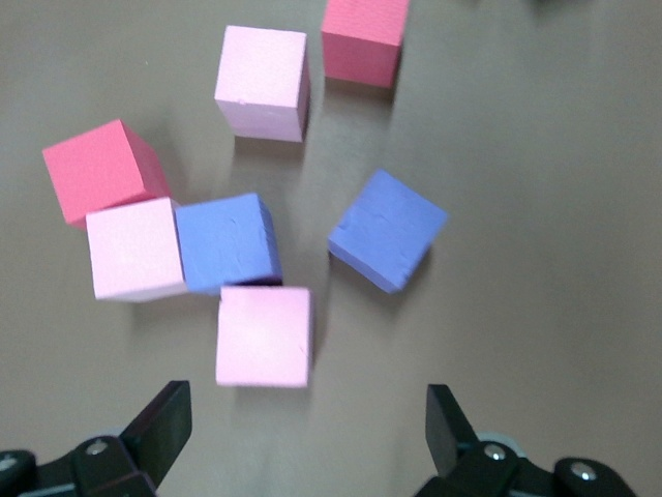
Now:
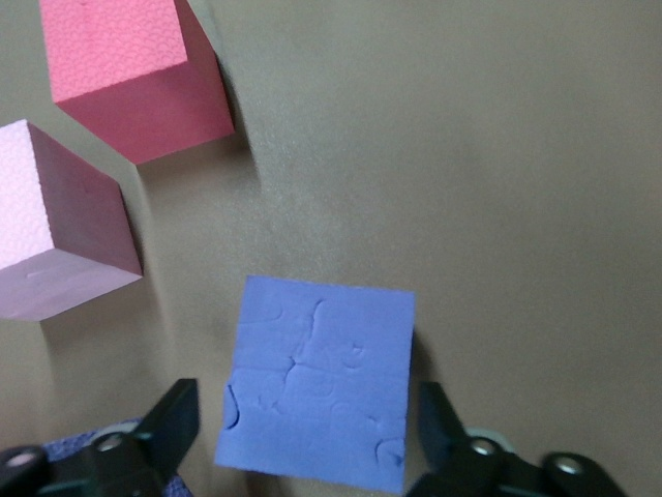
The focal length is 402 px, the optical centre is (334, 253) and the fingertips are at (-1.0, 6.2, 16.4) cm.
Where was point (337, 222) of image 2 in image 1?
[421, 168]
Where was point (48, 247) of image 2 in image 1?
[292, 106]
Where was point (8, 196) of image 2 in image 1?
[283, 70]
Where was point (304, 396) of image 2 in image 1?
[379, 232]
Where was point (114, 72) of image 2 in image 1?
[358, 31]
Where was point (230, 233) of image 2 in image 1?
[359, 143]
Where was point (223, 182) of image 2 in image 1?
[369, 113]
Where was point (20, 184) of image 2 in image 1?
[291, 67]
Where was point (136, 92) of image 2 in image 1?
[361, 46]
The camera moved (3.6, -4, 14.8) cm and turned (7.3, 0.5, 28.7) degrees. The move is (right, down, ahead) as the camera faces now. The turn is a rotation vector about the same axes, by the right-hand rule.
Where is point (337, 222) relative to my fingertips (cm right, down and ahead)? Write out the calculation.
In image 1: (421, 168)
Lens distortion: small
With the camera's turn undone = (421, 168) rotated by (-7.3, -0.5, -28.7) degrees = (378, 189)
Parallax in x = 378 − 337 = 41 px
Pixels from centre = 378 − 334 = 44 px
Depth = (focal length × move right − pixels from centre × move ahead) ÷ parallax = (402 × 3.6 − 44 × 14.8) ÷ 41 = (1447.2 − 651.2) ÷ 41 = 796 ÷ 41 = 19.4 cm
Right of the camera = (x − centre x) × depth ÷ focal length = (337 − 334) × 19.4 ÷ 402 = 0.1 cm
Down from the camera = (y − centre y) × depth ÷ focal length = (222 − 253) × 19.4 ÷ 402 = -1.5 cm
From the fingertips = (right, down, depth) − fingertips = (0.1, -1.5, 19.4) − (-1.0, 6.2, 16.4) = (1.1, -7.7, 3.0) cm
Between the fingers? no
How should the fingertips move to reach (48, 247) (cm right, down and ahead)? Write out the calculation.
In image 1: (292, 106)
Lens distortion: small
With the camera's turn undone = (292, 106) rotated by (-7.3, -0.5, -28.7) degrees = (239, 197)
Parallax in x = 239 − 48 = 191 px
Pixels from centre = 239 − 334 = -95 px
Depth = (focal length × move right − pixels from centre × move ahead) ÷ parallax = (402 × 3.6 − (-95) × 14.8) ÷ 191 = (1447.2 − (-1406)) ÷ 191 = 2853.2 ÷ 191 = 14.9 cm
Right of the camera = (x − centre x) × depth ÷ focal length = (48 − 334) × 14.9 ÷ 402 = -10.6 cm
Down from the camera = (y − centre y) × depth ÷ focal length = (247 − 253) × 14.9 ÷ 402 = -0.2 cm
From the fingertips = (right, down, depth) − fingertips = (-10.6, -0.2, 14.9) − (-1.0, 6.2, 16.4) = (-9.6, -6.4, -1.5) cm
Between the fingers? no
